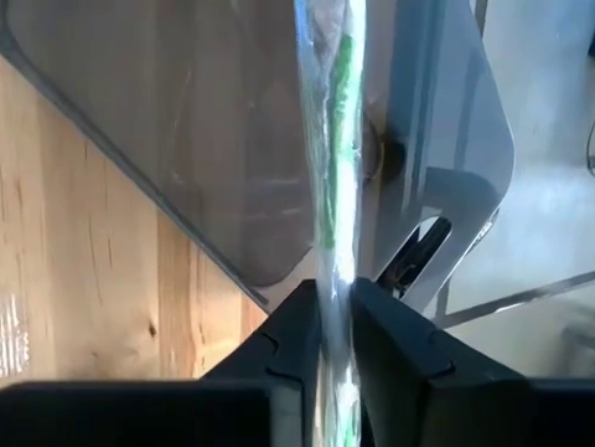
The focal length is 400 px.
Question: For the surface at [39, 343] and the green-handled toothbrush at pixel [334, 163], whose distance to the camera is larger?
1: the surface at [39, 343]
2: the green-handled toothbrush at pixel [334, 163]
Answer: 1: the surface at [39, 343]

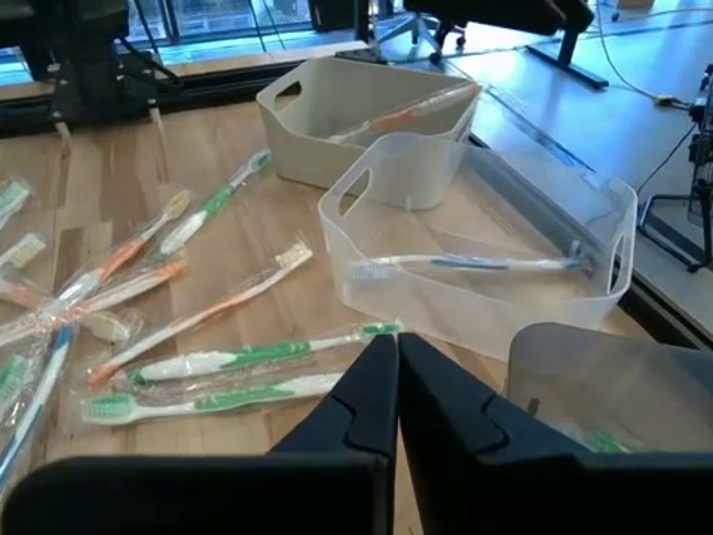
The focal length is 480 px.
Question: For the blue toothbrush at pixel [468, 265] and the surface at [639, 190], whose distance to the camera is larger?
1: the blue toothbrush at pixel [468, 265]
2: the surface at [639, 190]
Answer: 2: the surface at [639, 190]

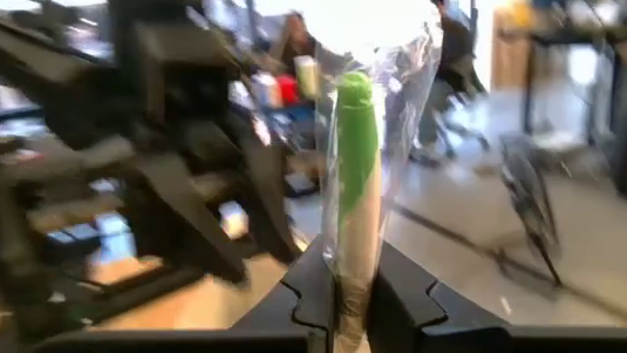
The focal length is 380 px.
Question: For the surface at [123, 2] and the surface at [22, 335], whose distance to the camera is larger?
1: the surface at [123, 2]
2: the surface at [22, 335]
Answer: 2: the surface at [22, 335]

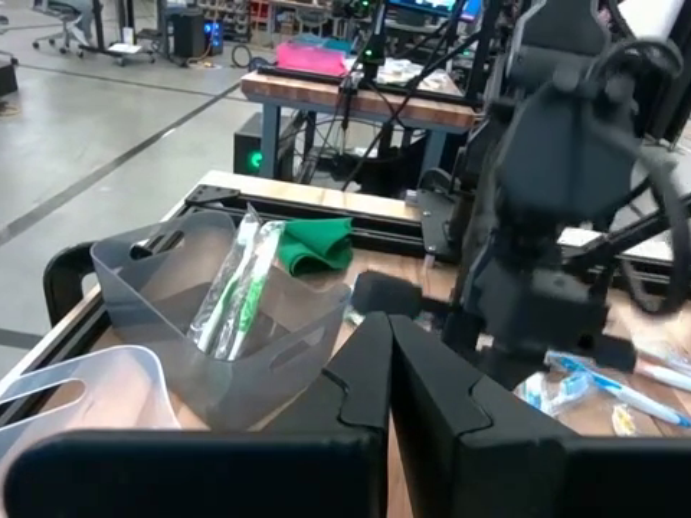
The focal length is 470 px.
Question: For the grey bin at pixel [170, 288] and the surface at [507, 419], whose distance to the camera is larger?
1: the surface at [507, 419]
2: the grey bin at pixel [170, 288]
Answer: 2: the grey bin at pixel [170, 288]

